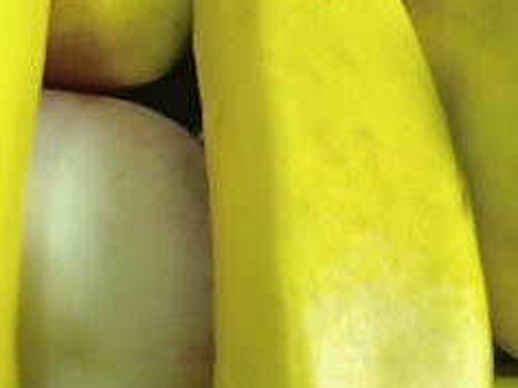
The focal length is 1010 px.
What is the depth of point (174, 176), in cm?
17.9
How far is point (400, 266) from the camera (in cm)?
14.0
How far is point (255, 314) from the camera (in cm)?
13.7
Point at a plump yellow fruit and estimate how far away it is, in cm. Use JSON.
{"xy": [354, 369], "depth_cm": 13.2}
